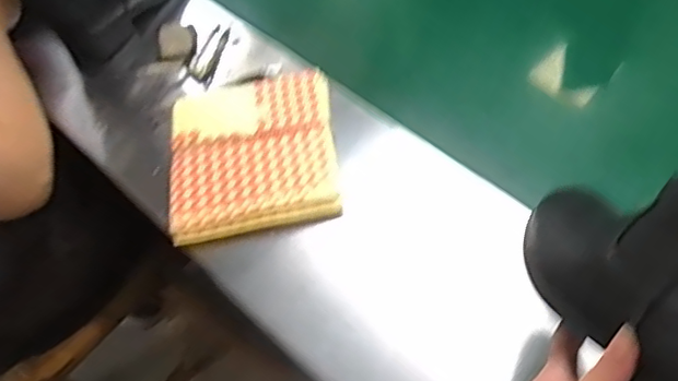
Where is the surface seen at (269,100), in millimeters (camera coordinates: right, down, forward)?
(-66, -92, 704)

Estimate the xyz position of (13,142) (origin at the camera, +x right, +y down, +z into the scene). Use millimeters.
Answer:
(-296, -40, 664)

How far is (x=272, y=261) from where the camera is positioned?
59.7 centimetres

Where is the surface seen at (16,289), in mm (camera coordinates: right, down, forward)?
(-350, 117, 772)

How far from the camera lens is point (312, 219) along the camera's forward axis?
24.43 inches

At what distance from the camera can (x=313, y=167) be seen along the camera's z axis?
2.088 ft

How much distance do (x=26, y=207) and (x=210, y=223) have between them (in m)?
0.201

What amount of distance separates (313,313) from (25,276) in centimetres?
38.3

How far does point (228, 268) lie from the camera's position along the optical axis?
60.4 cm

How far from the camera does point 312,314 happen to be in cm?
54.7

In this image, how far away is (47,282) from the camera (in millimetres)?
789

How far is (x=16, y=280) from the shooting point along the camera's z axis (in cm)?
75.9

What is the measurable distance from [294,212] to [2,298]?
14.68 inches

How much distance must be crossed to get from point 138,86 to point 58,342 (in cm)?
35.1

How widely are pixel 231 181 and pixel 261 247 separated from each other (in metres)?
0.076

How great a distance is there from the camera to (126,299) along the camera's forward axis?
3.026 ft

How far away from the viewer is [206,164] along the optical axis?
662 millimetres
